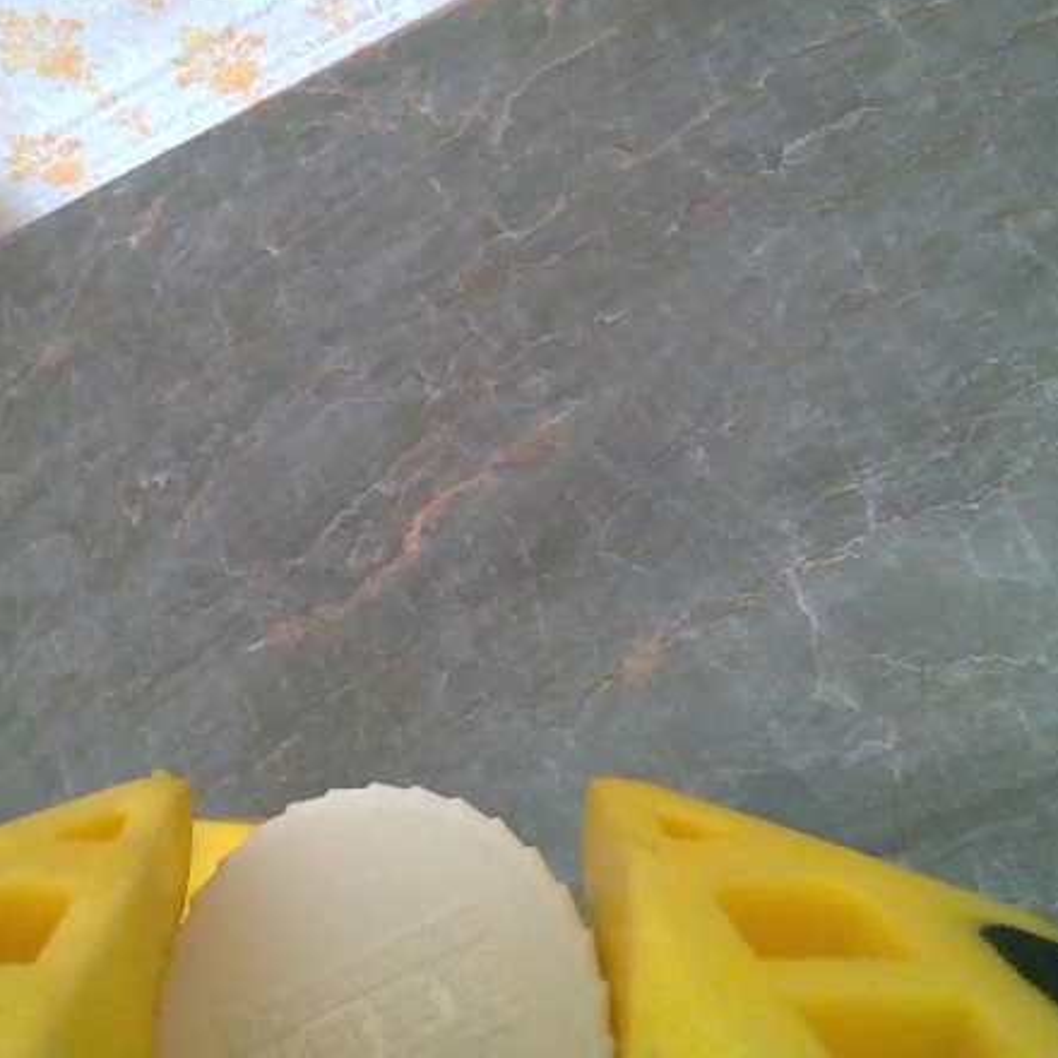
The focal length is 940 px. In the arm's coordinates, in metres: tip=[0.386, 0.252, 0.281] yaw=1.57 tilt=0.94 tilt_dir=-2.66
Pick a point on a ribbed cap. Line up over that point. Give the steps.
Ribbed cap: at (383, 938)
Going straight down, the gripper lands at: (395, 826)
Error right in the image: about 0.007 m
Error up in the image: about -0.008 m
Image right, in the arm's axes = (cos(yaw), sin(yaw)) = (cos(1.57), sin(1.57)) = (0.001, 1.000)
Image up, in the arm's axes = (-sin(yaw), cos(yaw)) = (-1.000, 0.001)
Move = error right * image right + error up * image up = 0.007 * (0.001, 1.000) + (-0.008) * (-1.000, 0.001) = (0.008, 0.007) m
Target = tip + move = (0.386, 0.252) + (0.008, 0.007) = (0.394, 0.259) m
Distance to move = sqrt(0.008^2 + 0.007^2) = 0.011 m
Lined up before the move (within 0.02 m)? 0.011 < 0.02, so yes
